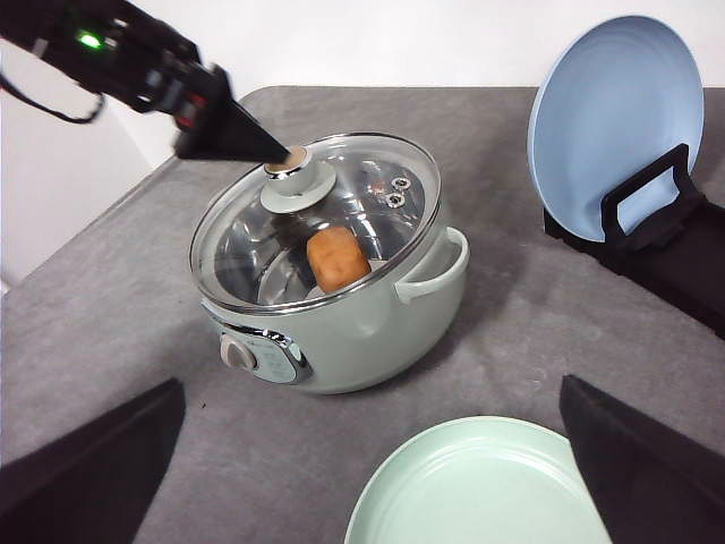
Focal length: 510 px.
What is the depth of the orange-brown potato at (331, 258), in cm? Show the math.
Actual span: about 4.9 cm
Edges: (311, 269), (358, 246)
Apparent span = sqrt((358 - 311)^2 + (269 - 246)^2) = 52 px
Distance = focal length * actual span / apparent span = 510 * 4.9 / 52 = 48.1 cm
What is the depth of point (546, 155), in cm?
46.3
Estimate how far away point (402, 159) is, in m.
0.494
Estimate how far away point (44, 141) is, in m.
1.368
